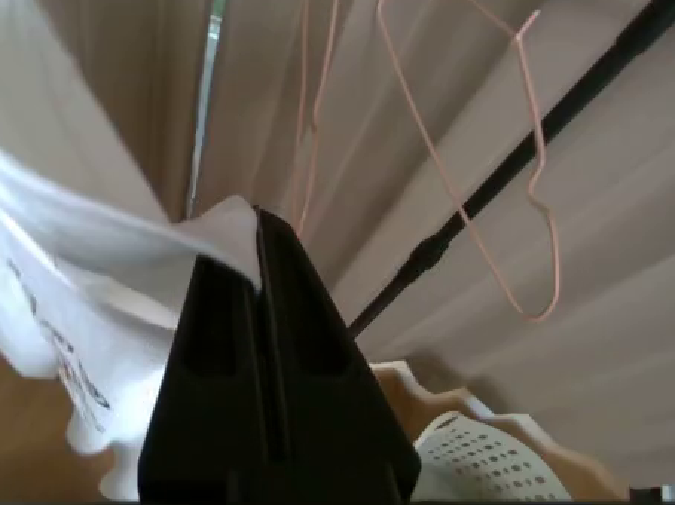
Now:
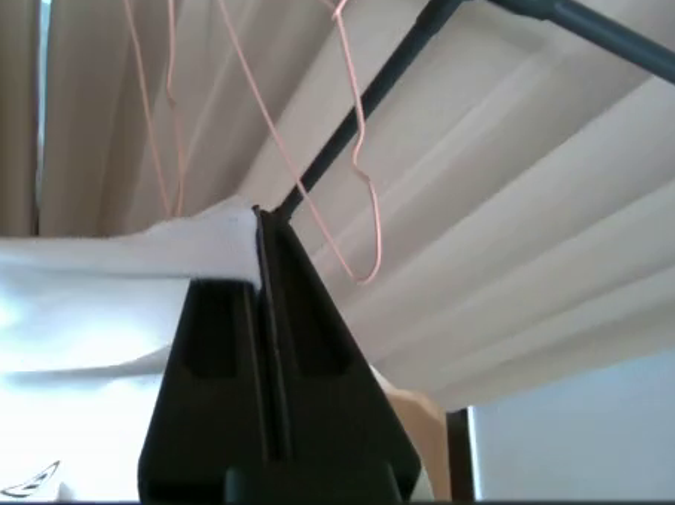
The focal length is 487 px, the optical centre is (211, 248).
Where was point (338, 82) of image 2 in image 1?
[509, 106]
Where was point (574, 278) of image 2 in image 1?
out of view
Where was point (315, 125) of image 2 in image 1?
[480, 151]
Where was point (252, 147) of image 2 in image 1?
[405, 173]
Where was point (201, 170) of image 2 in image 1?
[349, 194]
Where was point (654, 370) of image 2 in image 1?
out of view
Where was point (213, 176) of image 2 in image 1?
[361, 200]
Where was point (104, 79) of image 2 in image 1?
[261, 105]
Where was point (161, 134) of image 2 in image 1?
[311, 158]
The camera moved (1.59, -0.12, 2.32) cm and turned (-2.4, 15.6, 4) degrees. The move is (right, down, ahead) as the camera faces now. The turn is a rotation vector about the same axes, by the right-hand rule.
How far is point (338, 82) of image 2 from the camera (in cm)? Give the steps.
Same point in image 1: (509, 106)
Lens distortion: small
Corrected for the turn = (509, 106) rotated by (2.4, -15.6, -4) degrees = (342, 87)
Shift in y = 87 - 82 = 5 px, too small to triangulate
Estimated depth ≈ 69.8 cm
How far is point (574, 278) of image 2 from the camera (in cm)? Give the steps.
Same point in image 1: out of view, so can't triangulate
Estimated depth ≈ 95.2 cm
